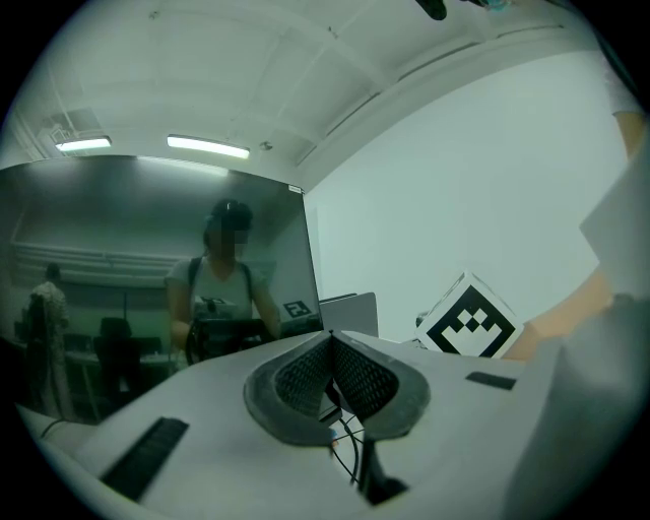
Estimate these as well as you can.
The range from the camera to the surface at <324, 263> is 211.2 centimeters.
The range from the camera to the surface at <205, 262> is 12.8 centimeters.
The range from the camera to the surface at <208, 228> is 13.6 centimeters.
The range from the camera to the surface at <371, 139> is 175.5 centimeters.
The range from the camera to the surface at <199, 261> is 12.4 centimeters.
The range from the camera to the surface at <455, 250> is 93.2 centimeters.
